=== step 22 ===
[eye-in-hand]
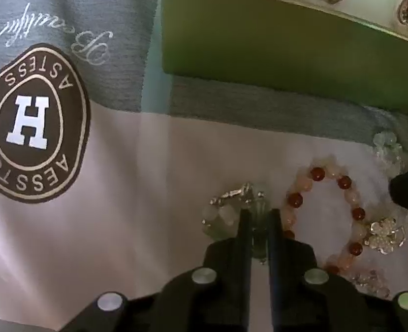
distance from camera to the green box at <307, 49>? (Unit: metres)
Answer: About 0.113 m.
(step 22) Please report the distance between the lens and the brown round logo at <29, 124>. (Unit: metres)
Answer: About 0.142 m.
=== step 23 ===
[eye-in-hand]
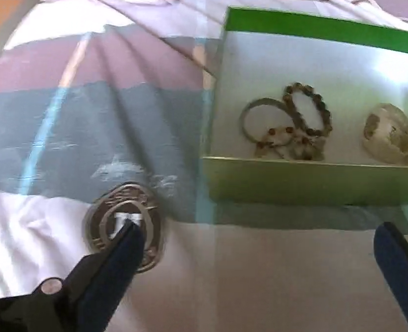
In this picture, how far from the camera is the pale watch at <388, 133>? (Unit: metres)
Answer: About 0.252 m.
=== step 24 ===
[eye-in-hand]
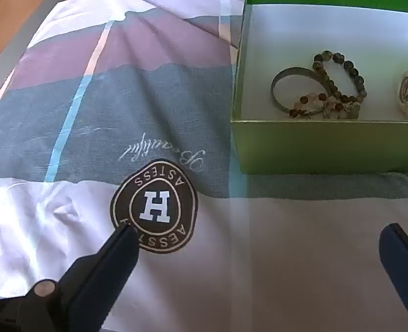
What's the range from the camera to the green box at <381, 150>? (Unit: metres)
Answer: About 0.198 m.
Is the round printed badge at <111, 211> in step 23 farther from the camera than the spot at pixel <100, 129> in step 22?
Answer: Yep.
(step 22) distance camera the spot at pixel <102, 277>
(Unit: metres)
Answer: About 0.135 m.
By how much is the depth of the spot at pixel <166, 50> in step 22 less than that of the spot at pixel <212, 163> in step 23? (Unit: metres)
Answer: 0.084 m.
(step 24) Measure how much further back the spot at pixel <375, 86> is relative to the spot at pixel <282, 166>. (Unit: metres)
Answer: About 0.036 m.
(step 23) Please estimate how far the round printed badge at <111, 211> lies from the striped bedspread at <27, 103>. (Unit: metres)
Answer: About 0.216 m.
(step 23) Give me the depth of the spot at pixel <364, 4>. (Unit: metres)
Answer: About 0.412 m.
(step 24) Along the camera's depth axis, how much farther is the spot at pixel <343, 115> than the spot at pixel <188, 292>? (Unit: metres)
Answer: About 0.044 m.
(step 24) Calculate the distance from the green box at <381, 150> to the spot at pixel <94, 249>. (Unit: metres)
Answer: About 0.247 m.
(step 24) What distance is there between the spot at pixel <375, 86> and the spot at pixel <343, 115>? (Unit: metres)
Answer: About 0.061 m.
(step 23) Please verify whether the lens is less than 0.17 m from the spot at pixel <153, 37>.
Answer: Nope.
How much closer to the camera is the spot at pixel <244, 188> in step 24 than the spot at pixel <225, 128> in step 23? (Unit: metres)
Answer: 0.060 m.
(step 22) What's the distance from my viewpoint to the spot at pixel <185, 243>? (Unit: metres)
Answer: About 0.142 m.
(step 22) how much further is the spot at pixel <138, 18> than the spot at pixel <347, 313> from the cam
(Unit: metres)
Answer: About 0.094 m.
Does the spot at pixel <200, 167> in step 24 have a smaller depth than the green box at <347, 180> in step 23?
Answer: Nope.
